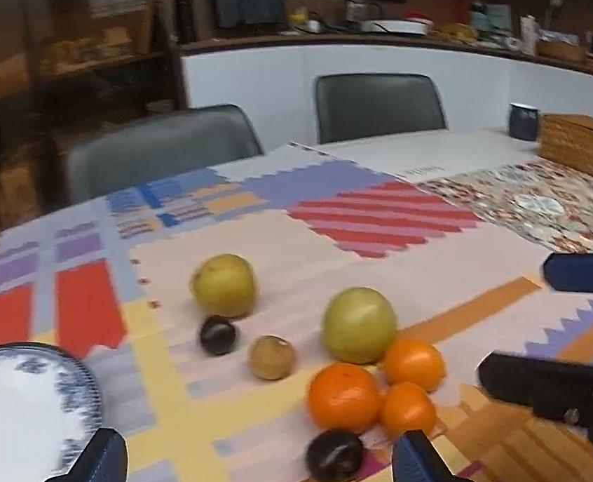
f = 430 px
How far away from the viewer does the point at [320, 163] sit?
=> It's about 715 mm away.
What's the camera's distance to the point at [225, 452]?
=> Roughly 206 mm from the viewpoint.
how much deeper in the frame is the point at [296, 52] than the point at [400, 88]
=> 210 mm, approximately.
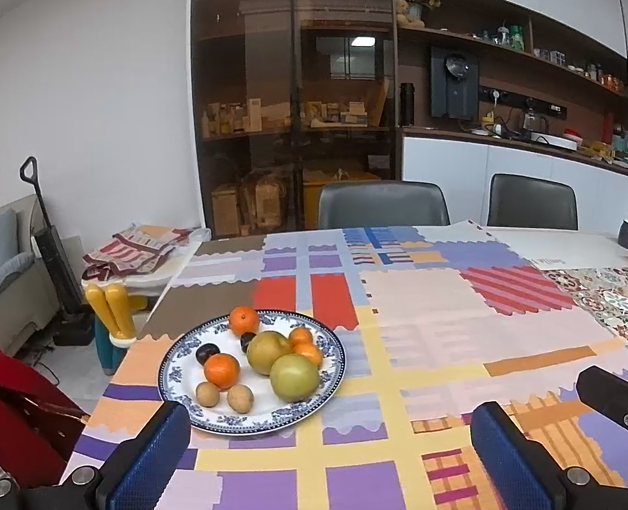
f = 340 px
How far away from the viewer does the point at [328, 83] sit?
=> It's about 1433 mm away.
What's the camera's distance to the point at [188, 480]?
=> Roughly 234 mm from the viewpoint.
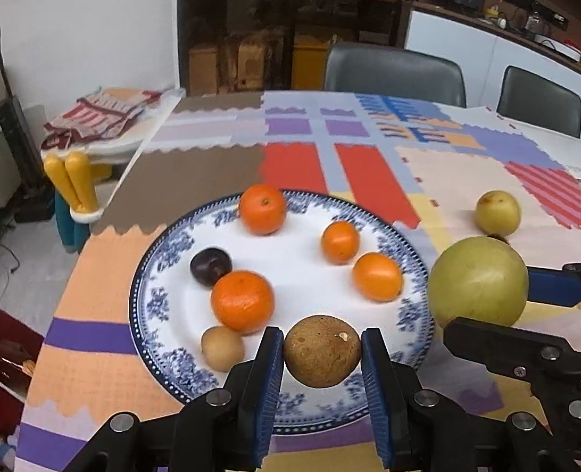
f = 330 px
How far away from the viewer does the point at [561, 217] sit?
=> It's about 334 mm away.
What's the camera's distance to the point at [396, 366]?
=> Roughly 88 mm from the viewpoint.
